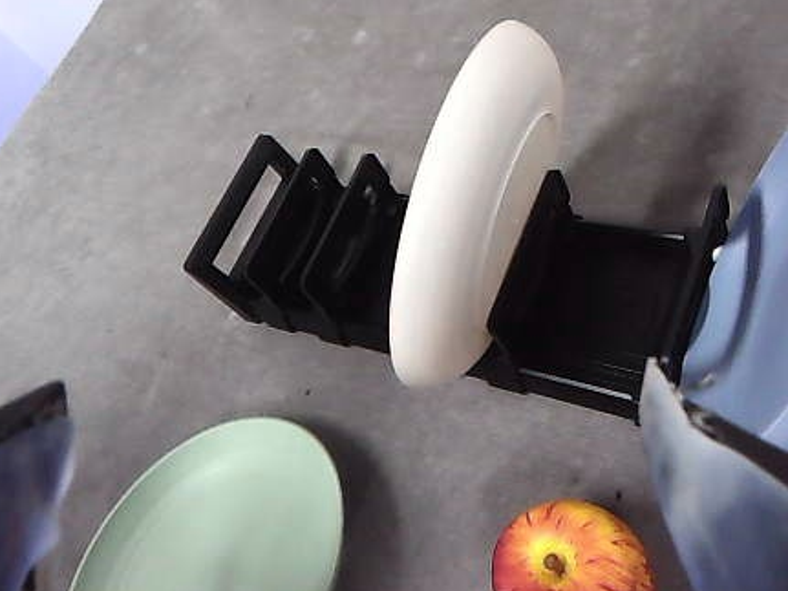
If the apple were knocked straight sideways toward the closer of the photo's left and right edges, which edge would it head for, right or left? Right.
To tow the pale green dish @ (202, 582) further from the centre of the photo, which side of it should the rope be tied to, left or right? Left.
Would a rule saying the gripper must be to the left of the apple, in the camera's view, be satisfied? Yes.
